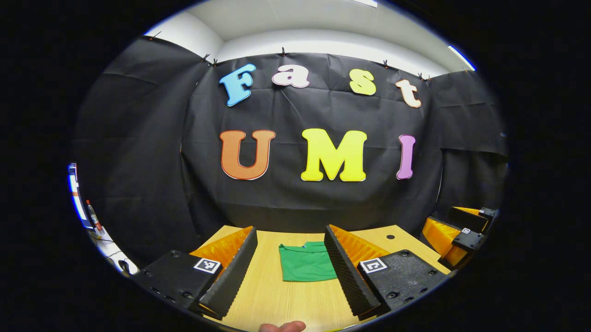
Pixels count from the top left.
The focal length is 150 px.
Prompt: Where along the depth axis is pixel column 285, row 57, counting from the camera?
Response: 63.6 cm

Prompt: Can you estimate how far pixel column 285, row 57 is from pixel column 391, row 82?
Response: 69.9 cm

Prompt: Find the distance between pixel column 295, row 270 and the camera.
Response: 42.4 cm

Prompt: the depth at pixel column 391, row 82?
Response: 64.9 cm

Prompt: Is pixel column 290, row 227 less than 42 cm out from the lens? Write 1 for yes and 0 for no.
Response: 0

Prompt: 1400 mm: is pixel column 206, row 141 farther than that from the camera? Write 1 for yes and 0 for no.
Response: 0

